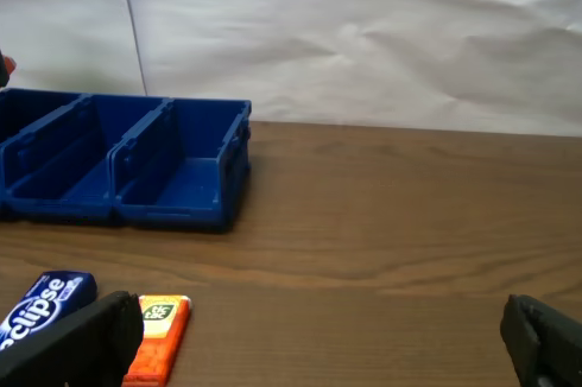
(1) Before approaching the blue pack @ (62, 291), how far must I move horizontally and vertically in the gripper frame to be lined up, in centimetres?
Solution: Left 19.3 centimetres / down 13.1 centimetres.
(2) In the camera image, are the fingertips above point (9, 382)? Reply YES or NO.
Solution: YES.
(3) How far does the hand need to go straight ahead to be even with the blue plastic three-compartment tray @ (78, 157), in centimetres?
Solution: 32.3 centimetres.
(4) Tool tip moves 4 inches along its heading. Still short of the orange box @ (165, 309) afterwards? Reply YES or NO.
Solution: YES.
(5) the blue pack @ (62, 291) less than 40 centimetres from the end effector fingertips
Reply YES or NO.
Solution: YES.
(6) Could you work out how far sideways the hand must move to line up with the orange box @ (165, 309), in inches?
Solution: Left 4.7 inches.
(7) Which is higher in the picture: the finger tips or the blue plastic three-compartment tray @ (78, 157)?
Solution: The blue plastic three-compartment tray @ (78, 157).
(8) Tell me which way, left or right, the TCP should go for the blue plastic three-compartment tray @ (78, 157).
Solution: Left.
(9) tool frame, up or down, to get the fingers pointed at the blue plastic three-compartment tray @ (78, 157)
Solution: Down.
